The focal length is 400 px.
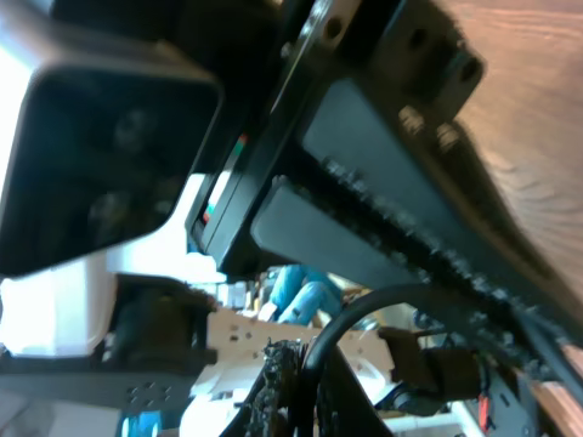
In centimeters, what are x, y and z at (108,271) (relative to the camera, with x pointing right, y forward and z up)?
(-11.9, 26.7, -3.5)

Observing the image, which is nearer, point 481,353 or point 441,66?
point 441,66

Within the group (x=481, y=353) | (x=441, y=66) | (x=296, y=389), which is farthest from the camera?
(x=481, y=353)

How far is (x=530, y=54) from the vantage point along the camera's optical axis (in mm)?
426

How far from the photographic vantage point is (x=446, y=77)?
0.120m

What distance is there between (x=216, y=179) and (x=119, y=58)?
0.066m

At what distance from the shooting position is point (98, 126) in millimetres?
67

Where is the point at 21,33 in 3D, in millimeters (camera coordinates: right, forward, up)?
(-37, 56, 25)

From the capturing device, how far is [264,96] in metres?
0.110

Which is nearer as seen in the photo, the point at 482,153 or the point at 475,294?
the point at 475,294

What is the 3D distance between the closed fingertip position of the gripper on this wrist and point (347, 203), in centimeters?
4.0

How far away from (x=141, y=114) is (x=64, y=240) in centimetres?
2.9

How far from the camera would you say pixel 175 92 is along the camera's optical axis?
0.075 meters

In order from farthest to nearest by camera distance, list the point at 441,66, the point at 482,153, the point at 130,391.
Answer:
the point at 482,153
the point at 130,391
the point at 441,66

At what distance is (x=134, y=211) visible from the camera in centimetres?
8.9

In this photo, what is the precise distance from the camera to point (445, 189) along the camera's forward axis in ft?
0.273

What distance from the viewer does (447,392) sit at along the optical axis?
1.391 feet

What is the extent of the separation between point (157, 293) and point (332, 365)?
279mm

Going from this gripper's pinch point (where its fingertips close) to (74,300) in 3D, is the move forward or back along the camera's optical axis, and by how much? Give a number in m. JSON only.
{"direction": "forward", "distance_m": 0.165}

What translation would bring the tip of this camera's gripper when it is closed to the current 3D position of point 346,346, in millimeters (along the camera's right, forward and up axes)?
(49, 294, -93)

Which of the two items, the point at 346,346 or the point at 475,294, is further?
the point at 346,346

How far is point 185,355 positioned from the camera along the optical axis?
308 mm

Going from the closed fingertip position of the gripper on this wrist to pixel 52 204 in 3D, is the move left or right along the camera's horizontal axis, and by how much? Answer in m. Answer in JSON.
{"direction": "left", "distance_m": 0.047}

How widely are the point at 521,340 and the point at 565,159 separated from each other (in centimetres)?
37.2

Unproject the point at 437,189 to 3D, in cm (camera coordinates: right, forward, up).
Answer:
(3.2, 8.3, 0.6)

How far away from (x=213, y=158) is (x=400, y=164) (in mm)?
61

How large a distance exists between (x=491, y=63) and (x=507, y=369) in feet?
1.235
